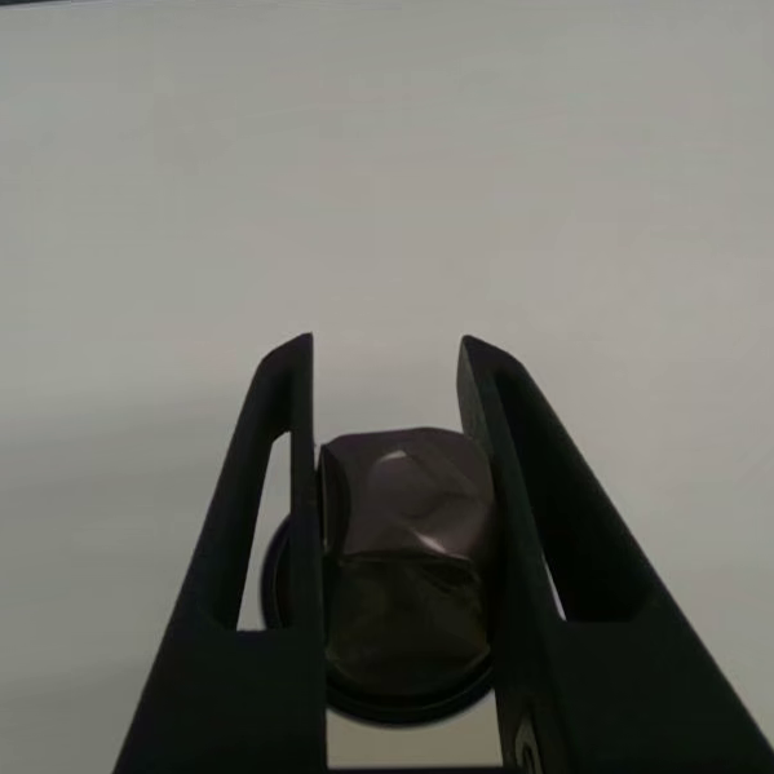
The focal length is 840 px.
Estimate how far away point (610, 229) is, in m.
0.247
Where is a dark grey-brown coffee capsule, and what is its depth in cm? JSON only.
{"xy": [406, 547], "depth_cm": 8.9}
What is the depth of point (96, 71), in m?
0.237
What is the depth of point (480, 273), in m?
0.243
